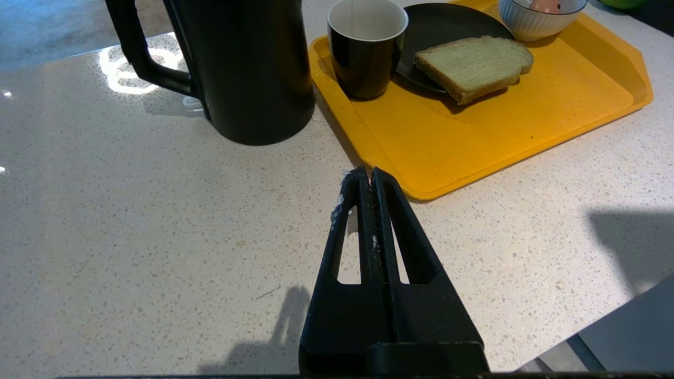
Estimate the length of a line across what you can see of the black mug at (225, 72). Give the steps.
Actual size ≈ 18.7 cm
Opposite edges: (136, 72), (309, 72)
Apparent size = 309 - 136 = 173 px
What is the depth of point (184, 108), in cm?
44.9
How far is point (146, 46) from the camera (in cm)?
35.1
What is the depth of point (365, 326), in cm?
7.5
